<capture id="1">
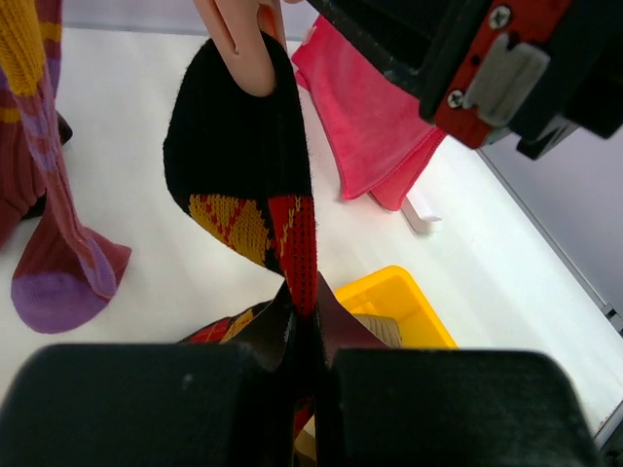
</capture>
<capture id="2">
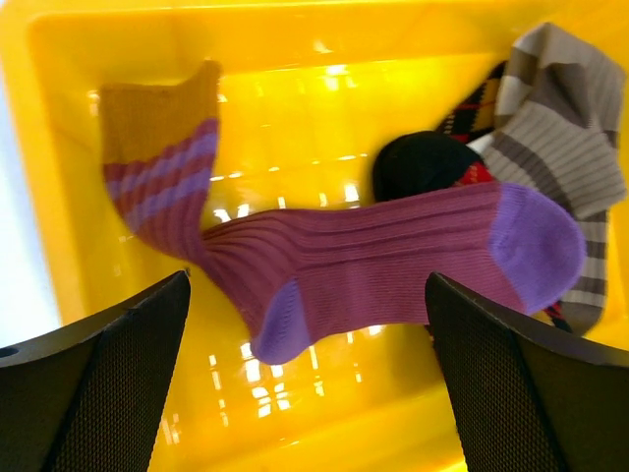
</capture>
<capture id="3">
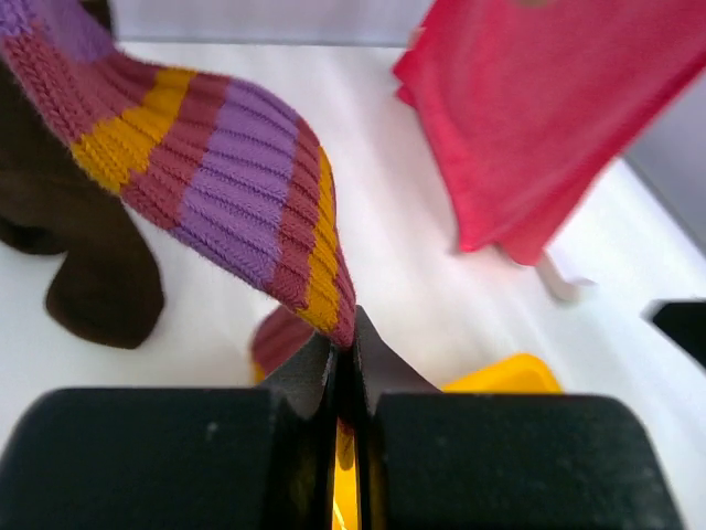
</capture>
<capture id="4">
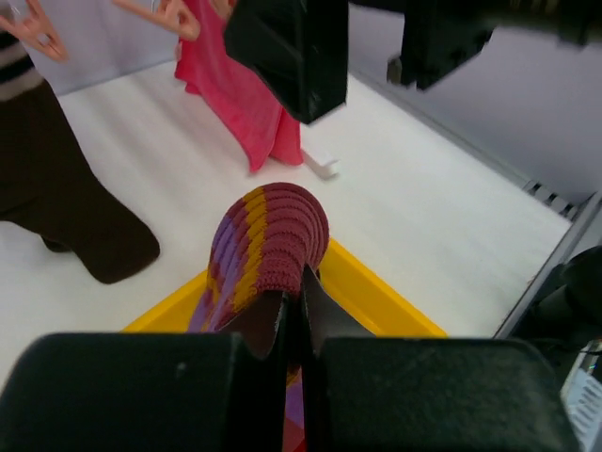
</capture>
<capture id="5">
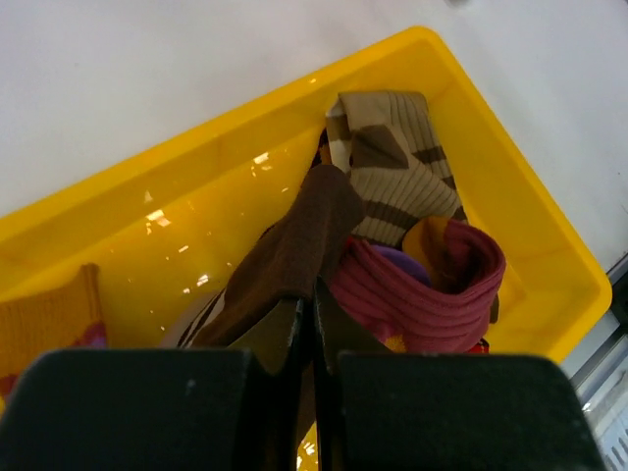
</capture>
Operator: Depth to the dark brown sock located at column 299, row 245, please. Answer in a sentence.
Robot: Relative to the camera, the dark brown sock located at column 299, row 245 sits at a depth of 13.1 cm.
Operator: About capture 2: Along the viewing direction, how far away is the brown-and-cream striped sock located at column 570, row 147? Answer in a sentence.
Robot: The z-distance from the camera to the brown-and-cream striped sock located at column 570, row 147 is 21.8 cm.
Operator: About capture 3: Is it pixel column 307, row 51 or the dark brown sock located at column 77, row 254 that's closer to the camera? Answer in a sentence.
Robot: Depth-wise, of pixel column 307, row 51 and the dark brown sock located at column 77, row 254, the nearer is the dark brown sock located at column 77, row 254.
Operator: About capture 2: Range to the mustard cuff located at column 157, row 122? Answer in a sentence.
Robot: Looking through the camera, the mustard cuff located at column 157, row 122 is about 19.2 cm away.
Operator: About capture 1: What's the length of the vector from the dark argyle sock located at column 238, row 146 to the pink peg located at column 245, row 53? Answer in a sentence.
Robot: The pink peg located at column 245, row 53 lies at a distance from the dark argyle sock located at column 238, row 146 of about 2.7 cm.
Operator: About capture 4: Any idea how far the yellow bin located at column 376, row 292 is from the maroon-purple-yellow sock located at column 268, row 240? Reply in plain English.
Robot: Straight-line distance, the yellow bin located at column 376, row 292 to the maroon-purple-yellow sock located at column 268, row 240: 28.2 cm.
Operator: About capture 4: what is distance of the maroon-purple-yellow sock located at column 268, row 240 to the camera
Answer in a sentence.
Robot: By my estimate, the maroon-purple-yellow sock located at column 268, row 240 is 13.1 cm from the camera.
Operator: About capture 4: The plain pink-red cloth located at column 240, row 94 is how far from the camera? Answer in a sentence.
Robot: The estimated depth of the plain pink-red cloth located at column 240, row 94 from the camera is 56.6 cm.
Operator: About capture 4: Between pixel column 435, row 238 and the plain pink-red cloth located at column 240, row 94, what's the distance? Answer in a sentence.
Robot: Taking depth into account, pixel column 435, row 238 and the plain pink-red cloth located at column 240, row 94 are 36.0 cm apart.
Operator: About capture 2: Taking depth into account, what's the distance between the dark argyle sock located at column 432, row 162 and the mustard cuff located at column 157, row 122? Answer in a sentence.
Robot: The real-world distance between the dark argyle sock located at column 432, row 162 and the mustard cuff located at column 157, row 122 is approximately 14.8 cm.
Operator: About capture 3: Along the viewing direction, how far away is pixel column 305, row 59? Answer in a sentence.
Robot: Pixel column 305, row 59 lies at roughly 51.3 cm from the camera.
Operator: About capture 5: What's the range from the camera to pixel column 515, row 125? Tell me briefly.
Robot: Pixel column 515, row 125 sits 36.6 cm from the camera.
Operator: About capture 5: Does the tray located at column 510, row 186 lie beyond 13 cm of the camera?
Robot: yes
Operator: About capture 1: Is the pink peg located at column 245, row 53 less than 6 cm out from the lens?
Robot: no
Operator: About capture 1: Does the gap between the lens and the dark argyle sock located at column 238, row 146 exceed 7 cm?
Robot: yes
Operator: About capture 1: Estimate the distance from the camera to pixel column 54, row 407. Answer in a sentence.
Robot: The distance between the lens and pixel column 54, row 407 is 3.1 cm.
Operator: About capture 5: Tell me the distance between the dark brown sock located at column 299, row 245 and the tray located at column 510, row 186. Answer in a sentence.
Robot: The direct distance between the dark brown sock located at column 299, row 245 and the tray located at column 510, row 186 works out to 22.3 cm.
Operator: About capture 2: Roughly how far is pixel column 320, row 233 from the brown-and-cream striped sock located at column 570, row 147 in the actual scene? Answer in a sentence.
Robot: Going straight from pixel column 320, row 233 to the brown-and-cream striped sock located at column 570, row 147 covers 15.0 cm.
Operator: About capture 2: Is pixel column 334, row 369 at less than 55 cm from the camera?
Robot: yes
